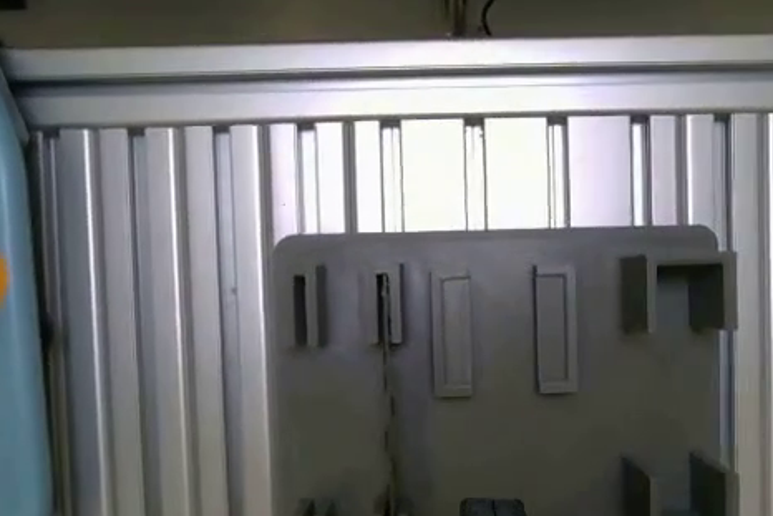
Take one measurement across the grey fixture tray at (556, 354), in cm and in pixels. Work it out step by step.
True span: about 21.0 cm
Opposite edges: (275, 408), (720, 403)
Span in the image = sqrt((720 - 275)^2 + (408 - 403)^2) = 445 px
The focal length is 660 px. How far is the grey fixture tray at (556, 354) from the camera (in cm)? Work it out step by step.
Distance from the camera = focal length * true span / span in the image = 660 * 21.0 / 445 = 31.1 cm
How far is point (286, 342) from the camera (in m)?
0.284
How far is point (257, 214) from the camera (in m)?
0.310
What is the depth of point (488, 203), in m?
0.311
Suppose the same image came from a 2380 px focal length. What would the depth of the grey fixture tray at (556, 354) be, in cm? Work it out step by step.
Distance from the camera = focal length * true span / span in the image = 2380 * 21.0 / 445 = 112.3 cm
